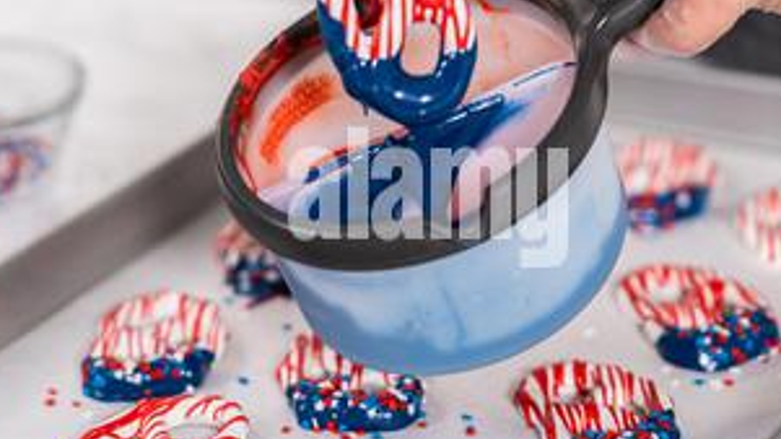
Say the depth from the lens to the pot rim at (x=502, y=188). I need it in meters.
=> 0.918m
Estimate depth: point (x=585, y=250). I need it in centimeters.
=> 96.4cm
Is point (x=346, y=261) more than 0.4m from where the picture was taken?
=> Yes
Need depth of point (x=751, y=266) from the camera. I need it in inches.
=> 44.6in
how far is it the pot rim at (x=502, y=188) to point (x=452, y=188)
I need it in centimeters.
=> 3.8cm
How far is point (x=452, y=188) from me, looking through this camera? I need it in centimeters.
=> 95.3cm
